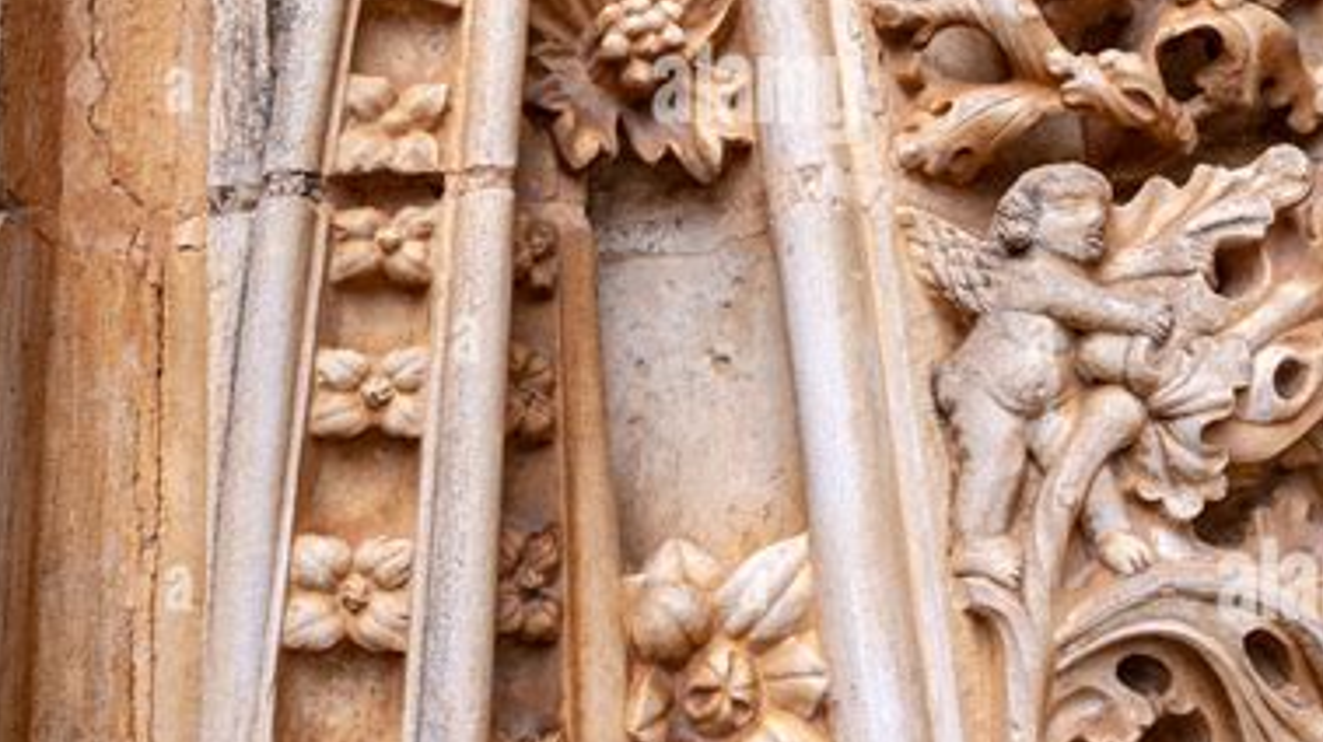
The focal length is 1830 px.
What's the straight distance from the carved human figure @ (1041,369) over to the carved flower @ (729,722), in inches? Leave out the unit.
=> 14.3
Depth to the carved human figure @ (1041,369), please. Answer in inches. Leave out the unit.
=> 56.4
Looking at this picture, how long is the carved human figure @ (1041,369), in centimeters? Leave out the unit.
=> 33.6
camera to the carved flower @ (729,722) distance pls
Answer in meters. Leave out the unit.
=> 1.406
